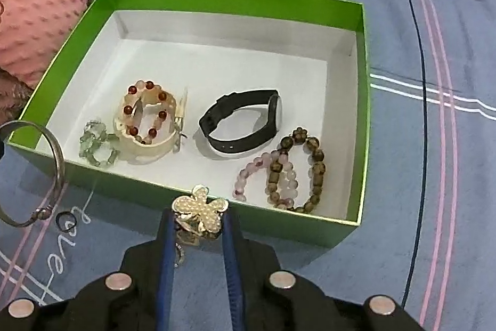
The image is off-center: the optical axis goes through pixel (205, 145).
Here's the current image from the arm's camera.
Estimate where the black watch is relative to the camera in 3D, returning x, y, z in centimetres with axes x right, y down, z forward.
2.4, -2.8, 29.4
